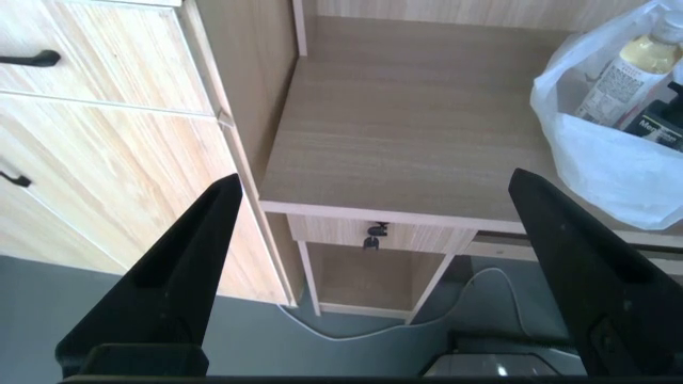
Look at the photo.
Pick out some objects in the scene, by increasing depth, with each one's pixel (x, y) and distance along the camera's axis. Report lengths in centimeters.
1. light wood cabinet: [114, 52]; 35.9 cm
2. white plastic bag: [638, 181]; 41.7 cm
3. clear plastic bottle: [646, 60]; 44.6 cm
4. light wood cabinet: [121, 177]; 56.6 cm

